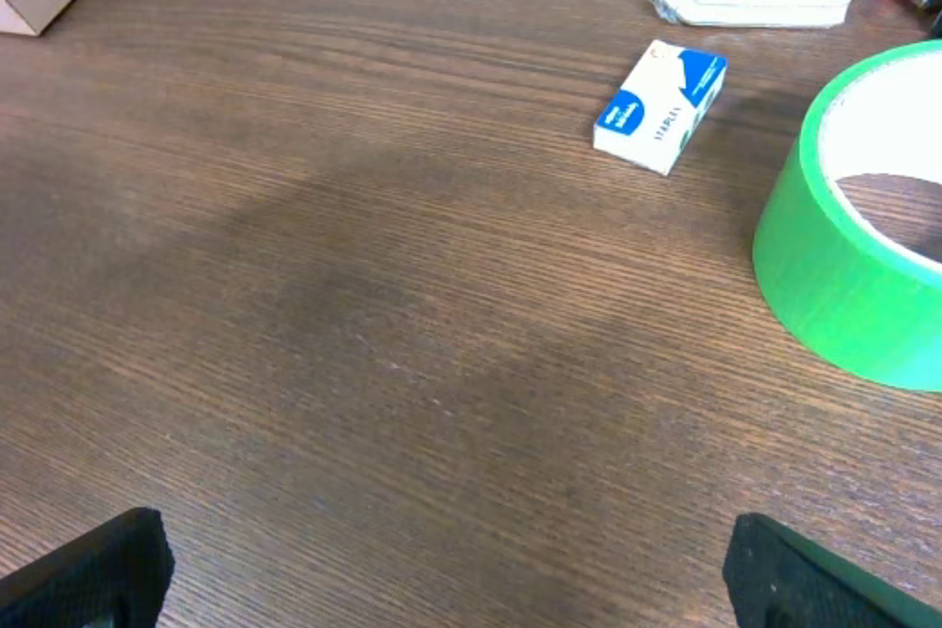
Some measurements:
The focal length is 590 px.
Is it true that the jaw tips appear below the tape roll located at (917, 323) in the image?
Yes.
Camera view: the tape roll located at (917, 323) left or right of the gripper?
Right, judging by the image.
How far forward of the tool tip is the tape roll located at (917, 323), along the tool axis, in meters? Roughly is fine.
0.07 meters.
